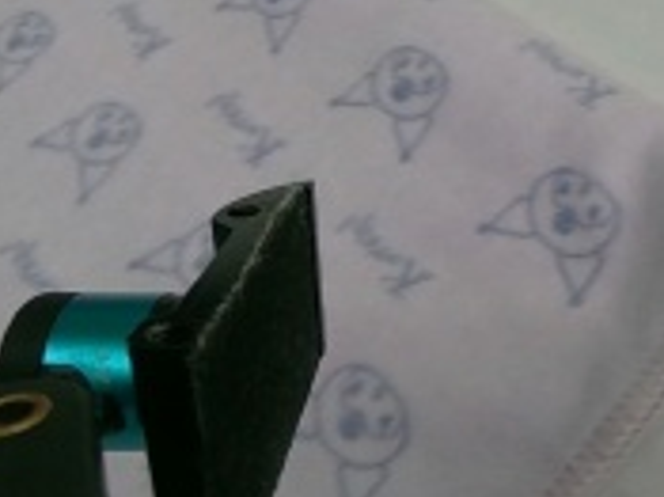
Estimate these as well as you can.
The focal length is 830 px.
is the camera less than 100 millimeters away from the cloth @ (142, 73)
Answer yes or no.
no
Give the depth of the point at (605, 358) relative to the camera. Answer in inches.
5.9 inches
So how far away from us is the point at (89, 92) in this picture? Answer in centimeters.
24.0 centimeters
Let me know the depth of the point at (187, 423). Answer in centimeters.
7.3 centimeters
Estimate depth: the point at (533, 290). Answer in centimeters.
16.5 centimeters
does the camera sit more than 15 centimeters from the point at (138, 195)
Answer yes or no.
yes
